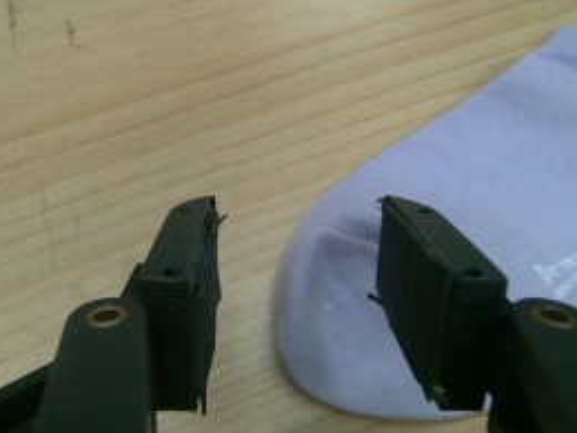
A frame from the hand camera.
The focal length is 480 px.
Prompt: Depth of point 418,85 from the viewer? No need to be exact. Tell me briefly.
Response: 0.18 metres.

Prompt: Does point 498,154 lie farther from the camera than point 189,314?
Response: yes

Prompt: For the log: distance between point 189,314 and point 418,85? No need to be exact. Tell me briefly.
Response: About 0.14 metres.

